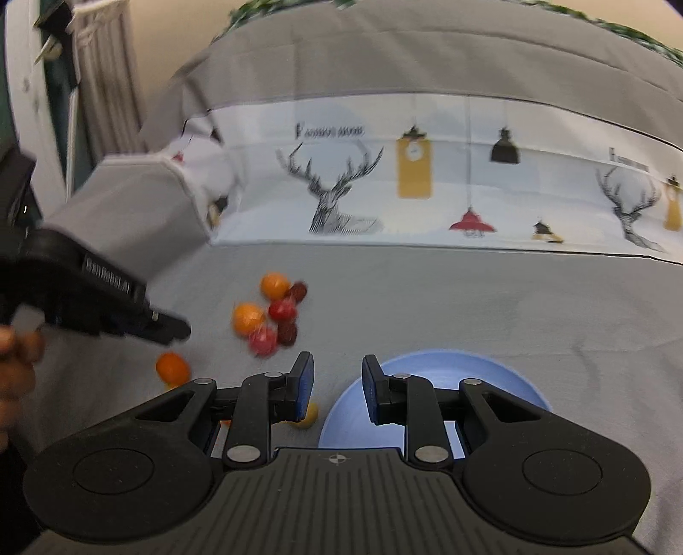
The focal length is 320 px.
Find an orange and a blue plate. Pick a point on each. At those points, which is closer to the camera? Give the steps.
Orange: at (247, 316), depth ≈ 33.9 cm
Blue plate: at (347, 428), depth ≈ 24.9 cm
Compare the depths: 24.9 < 33.9
Closer to the camera: blue plate
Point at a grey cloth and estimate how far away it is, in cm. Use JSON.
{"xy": [459, 47], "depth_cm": 41.4}
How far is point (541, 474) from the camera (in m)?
0.044
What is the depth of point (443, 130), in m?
0.489
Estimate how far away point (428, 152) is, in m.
0.511
